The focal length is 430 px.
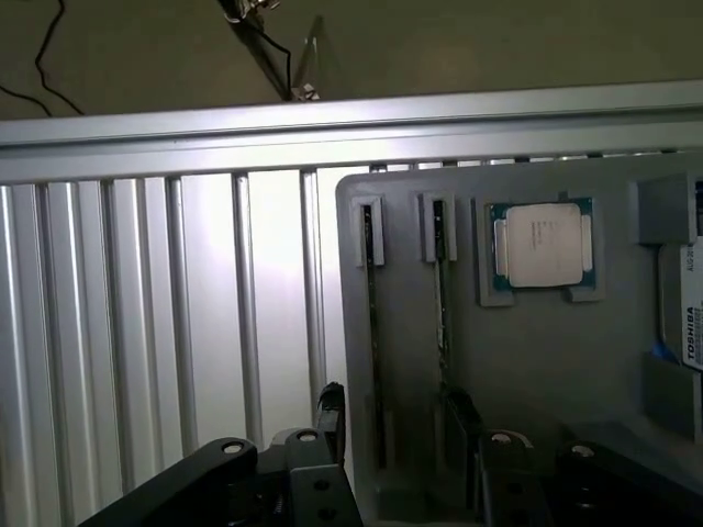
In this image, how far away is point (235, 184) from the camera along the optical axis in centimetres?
25.0

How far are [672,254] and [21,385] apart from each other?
0.371 meters

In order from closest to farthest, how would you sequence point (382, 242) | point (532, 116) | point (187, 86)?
point (382, 242)
point (532, 116)
point (187, 86)

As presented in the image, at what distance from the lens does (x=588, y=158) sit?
237 mm

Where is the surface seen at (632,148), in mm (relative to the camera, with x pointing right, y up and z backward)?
(154, 66, -235)

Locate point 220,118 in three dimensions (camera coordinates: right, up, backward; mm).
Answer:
(-74, 85, -244)

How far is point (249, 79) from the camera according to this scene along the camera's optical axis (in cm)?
111.5

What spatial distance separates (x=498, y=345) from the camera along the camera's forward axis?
0.235 meters

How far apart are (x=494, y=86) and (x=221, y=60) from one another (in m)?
0.706

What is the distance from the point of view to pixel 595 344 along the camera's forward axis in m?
0.233

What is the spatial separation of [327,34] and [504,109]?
1008mm

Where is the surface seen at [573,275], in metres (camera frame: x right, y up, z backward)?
(0.114, -0.003, -0.219)

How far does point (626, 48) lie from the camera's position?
106.4cm

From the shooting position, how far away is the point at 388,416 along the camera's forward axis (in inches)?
8.84

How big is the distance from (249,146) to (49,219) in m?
0.129

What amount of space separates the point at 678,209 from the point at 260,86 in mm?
1087

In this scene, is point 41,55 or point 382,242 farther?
point 41,55

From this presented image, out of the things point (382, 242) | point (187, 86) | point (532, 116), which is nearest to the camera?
point (382, 242)

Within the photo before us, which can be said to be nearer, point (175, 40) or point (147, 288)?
point (147, 288)

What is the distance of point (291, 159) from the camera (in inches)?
9.61

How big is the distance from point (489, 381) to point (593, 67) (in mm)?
1137

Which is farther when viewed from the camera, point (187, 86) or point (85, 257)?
point (187, 86)

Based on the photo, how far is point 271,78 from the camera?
570mm
